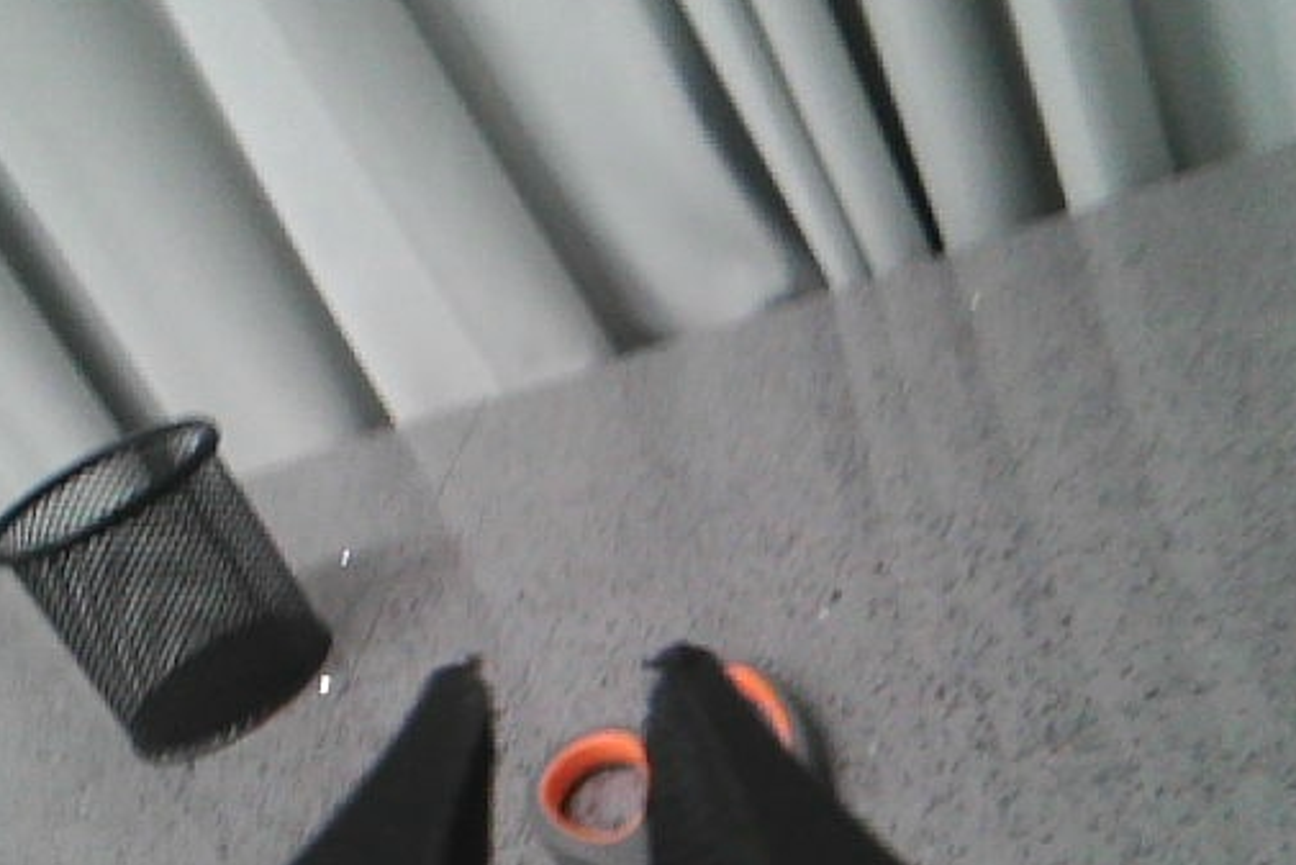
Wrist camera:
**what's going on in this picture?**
a dark two-fingered gripper is over a speckled grey surface with an orange and grey handled object partly behind it, a black mesh holder to the left and pale folded curtain-like material at the back.

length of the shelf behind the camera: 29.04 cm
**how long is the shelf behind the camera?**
29.04 cm

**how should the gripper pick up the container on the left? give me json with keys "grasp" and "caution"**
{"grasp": "pinch the rim with one finger inside and one outside", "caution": "grip gently so the thin wall doesn't bend"}

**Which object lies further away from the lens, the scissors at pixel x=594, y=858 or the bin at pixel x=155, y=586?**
the bin

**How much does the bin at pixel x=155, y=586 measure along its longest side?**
12.4 cm

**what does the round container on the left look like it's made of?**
black metal mesh

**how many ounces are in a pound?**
there are 16 ounces in a pound.

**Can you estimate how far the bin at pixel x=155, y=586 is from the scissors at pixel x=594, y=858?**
20.8 cm

